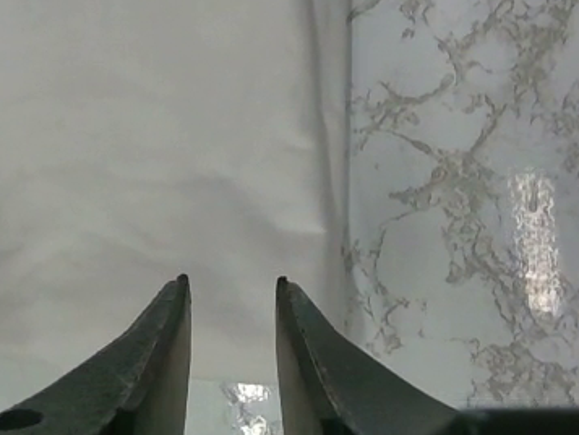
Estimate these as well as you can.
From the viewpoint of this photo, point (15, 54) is 0.25 m away.
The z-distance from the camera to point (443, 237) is 0.22 m.
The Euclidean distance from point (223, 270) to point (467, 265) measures 0.09 m.
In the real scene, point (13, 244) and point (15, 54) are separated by 0.08 m, point to point.
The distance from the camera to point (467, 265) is 0.22 m.
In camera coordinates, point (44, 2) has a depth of 0.25 m.
